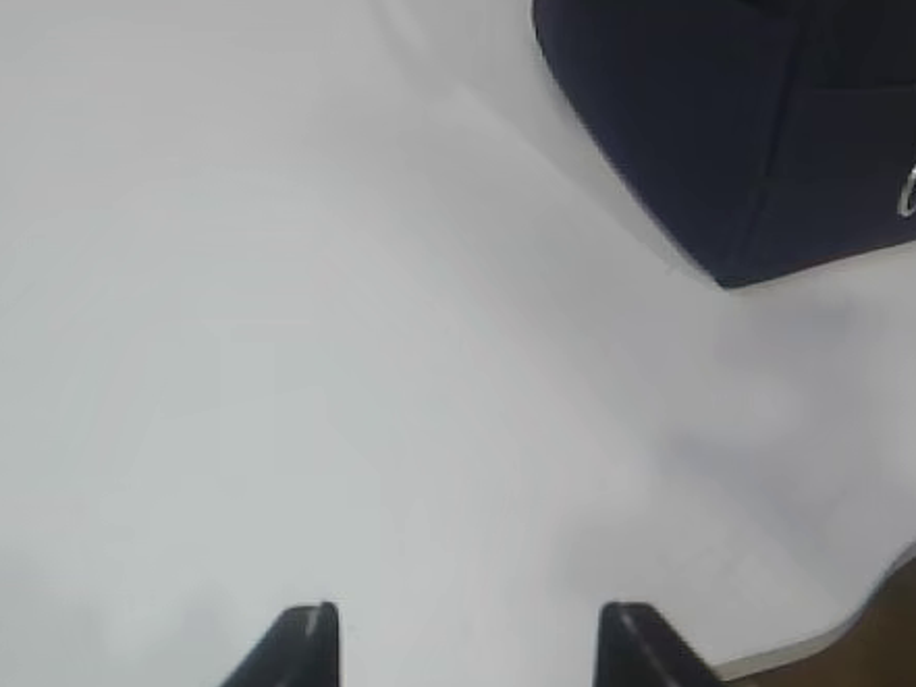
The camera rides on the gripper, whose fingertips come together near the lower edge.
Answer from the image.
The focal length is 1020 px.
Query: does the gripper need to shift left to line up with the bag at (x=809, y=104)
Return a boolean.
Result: False
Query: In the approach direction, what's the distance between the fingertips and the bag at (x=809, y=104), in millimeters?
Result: 283
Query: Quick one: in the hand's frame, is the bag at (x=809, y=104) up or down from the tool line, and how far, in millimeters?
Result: up: 42
